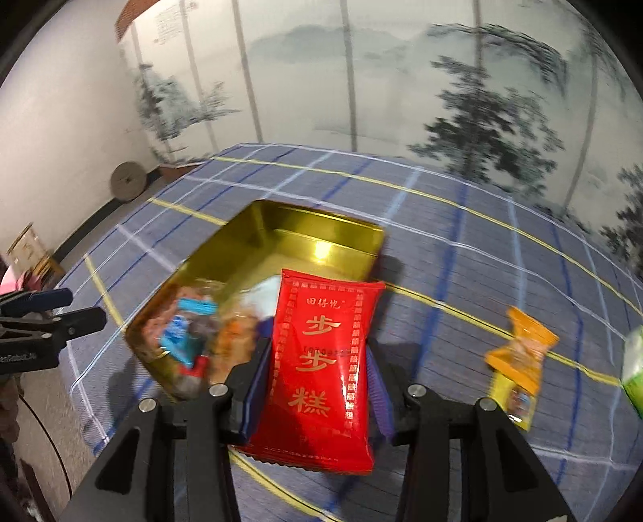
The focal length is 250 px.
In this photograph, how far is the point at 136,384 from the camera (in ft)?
0.63

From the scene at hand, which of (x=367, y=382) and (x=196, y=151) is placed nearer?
(x=367, y=382)

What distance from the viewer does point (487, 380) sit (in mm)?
169

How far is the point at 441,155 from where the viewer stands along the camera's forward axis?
2.503ft

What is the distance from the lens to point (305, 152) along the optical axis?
541mm

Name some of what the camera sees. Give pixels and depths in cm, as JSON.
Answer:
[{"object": "tin", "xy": [322, 229], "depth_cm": 28.8}]

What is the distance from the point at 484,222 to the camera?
0.31 m

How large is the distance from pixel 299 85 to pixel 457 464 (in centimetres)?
121.7

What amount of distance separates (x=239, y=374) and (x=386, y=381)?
55mm

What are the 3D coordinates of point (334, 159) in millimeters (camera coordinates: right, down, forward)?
(40, -261, 497)

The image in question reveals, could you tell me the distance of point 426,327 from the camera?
215 millimetres

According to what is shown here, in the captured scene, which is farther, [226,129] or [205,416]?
[226,129]

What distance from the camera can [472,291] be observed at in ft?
0.77

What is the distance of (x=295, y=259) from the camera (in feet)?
0.96

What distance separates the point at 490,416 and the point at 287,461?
80 mm

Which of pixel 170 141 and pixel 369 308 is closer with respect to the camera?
pixel 369 308

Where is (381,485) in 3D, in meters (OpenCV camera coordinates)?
(0.048, 0.151, 0.128)

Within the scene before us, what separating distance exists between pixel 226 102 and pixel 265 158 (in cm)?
91.7
